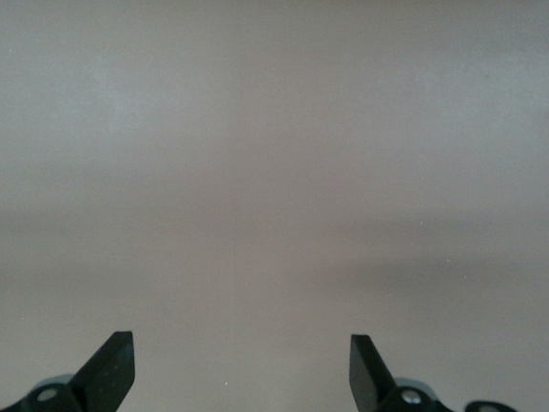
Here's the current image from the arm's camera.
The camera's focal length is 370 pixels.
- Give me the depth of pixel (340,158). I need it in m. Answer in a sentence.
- Pixel (340,158) lies at roughly 0.571 m from the camera.
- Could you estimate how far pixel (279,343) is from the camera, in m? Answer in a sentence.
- The depth of pixel (279,343) is 0.624 m.
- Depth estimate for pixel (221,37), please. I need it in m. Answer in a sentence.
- The distance from the camera to pixel (221,37) is 0.538 m.
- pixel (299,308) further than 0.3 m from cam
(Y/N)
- Y
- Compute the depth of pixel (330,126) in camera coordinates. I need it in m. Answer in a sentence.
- The distance from the camera to pixel (330,126) comes out to 0.562 m.
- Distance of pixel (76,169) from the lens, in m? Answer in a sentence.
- Relative to the camera, pixel (76,169) sits at a depth of 0.568 m.
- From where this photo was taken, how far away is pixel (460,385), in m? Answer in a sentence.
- The scene depth at pixel (460,385) is 0.641 m.
